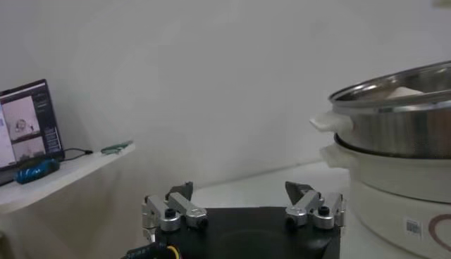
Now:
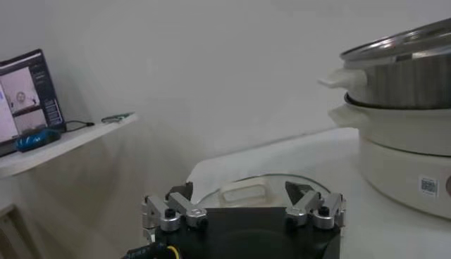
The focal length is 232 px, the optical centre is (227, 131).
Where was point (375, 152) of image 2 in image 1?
[364, 191]
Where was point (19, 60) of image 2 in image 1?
[22, 90]
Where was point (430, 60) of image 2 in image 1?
[409, 115]
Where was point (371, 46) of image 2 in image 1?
[356, 88]
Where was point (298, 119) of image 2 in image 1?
[292, 149]
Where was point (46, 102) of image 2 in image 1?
[46, 130]
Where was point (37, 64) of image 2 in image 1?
[40, 93]
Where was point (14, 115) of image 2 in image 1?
[13, 142]
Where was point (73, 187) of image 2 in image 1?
[66, 214]
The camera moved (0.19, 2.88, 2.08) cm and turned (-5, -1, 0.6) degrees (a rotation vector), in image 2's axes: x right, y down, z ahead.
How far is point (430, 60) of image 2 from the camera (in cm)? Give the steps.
In image 1: (409, 115)
Lens distortion: small
Without the rotation = (409, 115) rotated by (5, 1, -0.6) degrees = (417, 92)
Parallax in y = 92 - 60 = 32 px
Pixels from centre = 92 - 131 = -39 px
Depth = (focal length · move down - pixels from centre · move ahead) / parallax = (232 · 2.88 - (-39) · 2.08) / 32 = (668.16 - (-81.12)) / 32 = 749.28 / 32 = 23.4 cm
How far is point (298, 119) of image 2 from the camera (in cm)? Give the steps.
In image 1: (292, 149)
Lens distortion: small
Without the rotation = (292, 149) rotated by (5, 1, -0.6) degrees = (296, 128)
Parallax in y = 128 - 119 = 9 px, too small to triangulate
Estimated depth ≈ 68.4 cm
